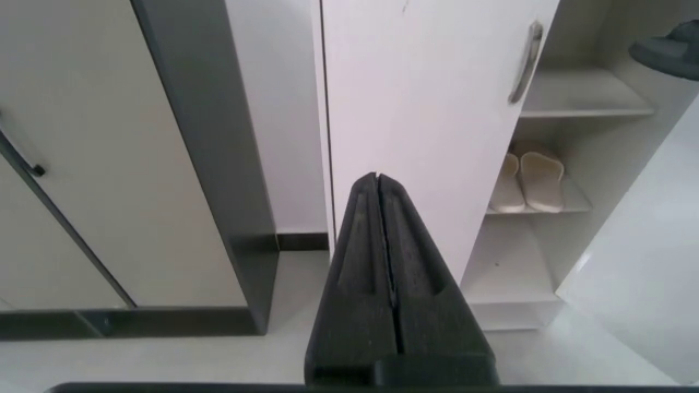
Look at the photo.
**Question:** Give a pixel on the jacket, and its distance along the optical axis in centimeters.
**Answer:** I can't find the jacket in this picture.

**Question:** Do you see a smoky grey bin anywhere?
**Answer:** No.

**Question:** Please tell me the depth of the spot at pixel column 573, row 275 as seen from the camera. Measure in centimeters.
**Answer:** 79.8cm.

**Question:** Find the pale slippers and give the pixel.
**Answer:** column 529, row 179

